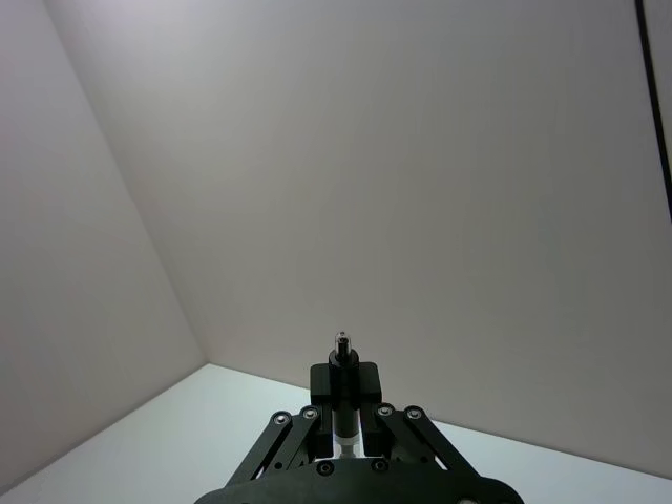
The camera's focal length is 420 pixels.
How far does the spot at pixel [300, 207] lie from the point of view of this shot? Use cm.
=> approx. 57.2 centimeters
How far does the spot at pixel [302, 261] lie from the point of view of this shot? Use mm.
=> approx. 619 millimeters
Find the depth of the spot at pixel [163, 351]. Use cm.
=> approx. 95.5 centimeters
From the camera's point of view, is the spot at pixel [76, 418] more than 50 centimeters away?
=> yes
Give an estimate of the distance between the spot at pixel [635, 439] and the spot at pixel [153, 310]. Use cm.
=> approx. 89.4 centimeters
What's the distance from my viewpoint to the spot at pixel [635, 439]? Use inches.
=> approx. 15.0 inches
